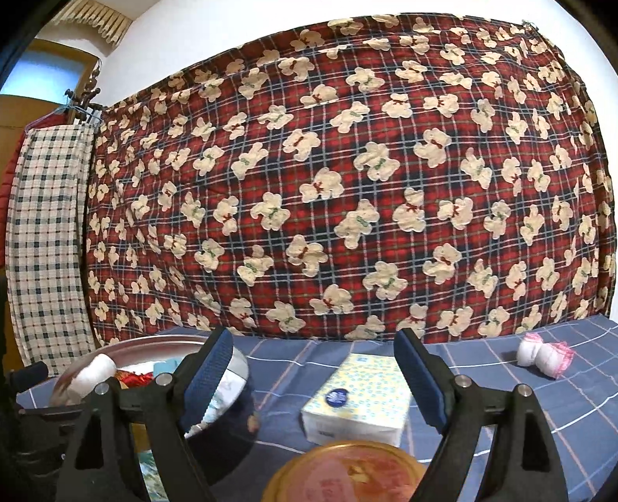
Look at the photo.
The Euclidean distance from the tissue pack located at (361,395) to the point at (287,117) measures 49cm.
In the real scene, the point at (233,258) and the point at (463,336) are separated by 50cm, point to point.
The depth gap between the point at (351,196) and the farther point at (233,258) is 7cm.
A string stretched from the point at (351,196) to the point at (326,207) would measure 5cm.
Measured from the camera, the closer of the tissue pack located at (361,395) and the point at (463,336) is the tissue pack located at (361,395).
